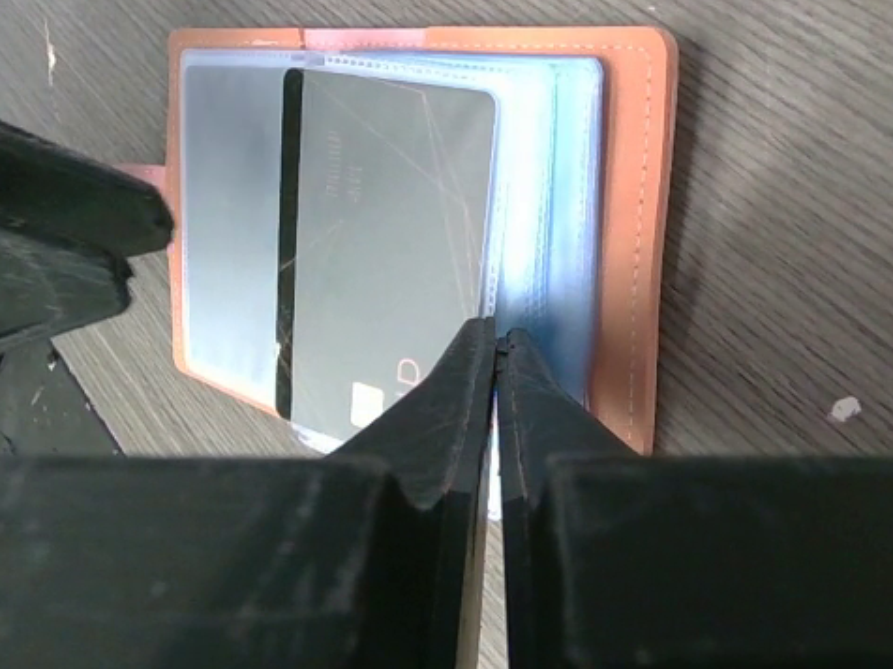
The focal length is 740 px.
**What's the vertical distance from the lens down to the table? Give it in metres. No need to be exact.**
It's 0.13 meters up.

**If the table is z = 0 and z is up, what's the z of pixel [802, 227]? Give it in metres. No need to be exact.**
It's 0.00 meters up.

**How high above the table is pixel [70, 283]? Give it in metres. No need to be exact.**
It's 0.06 meters up.

